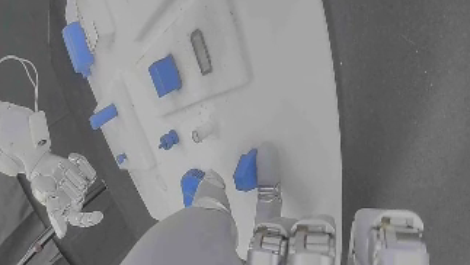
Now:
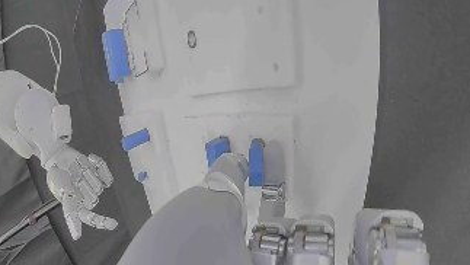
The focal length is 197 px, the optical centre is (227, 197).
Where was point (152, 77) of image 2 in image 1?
[108, 49]
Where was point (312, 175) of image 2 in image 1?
[263, 40]
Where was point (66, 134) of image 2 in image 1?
[44, 139]
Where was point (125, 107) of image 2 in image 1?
[97, 95]
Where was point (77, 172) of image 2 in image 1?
[61, 175]
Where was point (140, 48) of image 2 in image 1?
[90, 22]
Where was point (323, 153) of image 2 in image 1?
[266, 5]
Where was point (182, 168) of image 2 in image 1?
[150, 126]
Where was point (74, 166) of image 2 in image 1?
[58, 171]
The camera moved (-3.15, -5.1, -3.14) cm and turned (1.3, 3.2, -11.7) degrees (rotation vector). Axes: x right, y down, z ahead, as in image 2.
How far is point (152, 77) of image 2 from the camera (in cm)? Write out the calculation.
In image 1: (108, 49)
Lens distortion: too large to triangulate
Estimated depth ≈ 22.4 cm
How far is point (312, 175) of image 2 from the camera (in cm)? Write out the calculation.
In image 1: (263, 40)
Lens distortion: too large to triangulate
Estimated depth ≈ 13.1 cm
